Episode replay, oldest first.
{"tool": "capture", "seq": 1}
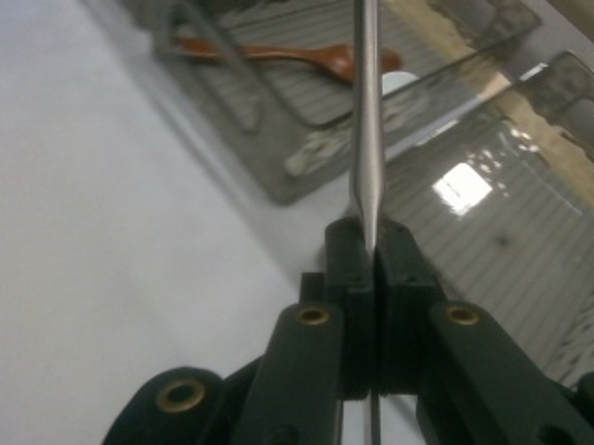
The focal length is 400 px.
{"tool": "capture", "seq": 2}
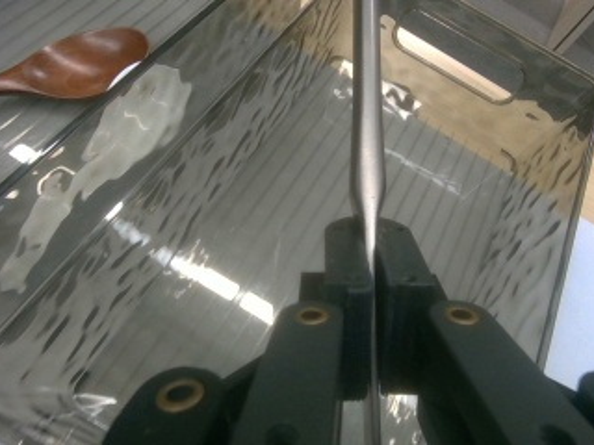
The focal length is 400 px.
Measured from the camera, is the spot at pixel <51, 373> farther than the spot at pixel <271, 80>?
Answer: No.
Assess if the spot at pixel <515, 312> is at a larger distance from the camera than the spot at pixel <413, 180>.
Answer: No.
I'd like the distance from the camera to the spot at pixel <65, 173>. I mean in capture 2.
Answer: 0.155 metres.
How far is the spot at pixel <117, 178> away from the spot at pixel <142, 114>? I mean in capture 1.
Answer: 0.050 metres.
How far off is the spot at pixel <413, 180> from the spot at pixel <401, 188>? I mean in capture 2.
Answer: 0.010 metres.
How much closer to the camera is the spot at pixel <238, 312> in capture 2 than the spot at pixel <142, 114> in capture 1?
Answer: 0.059 metres.
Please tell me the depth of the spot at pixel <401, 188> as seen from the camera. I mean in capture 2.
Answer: 0.245 metres.
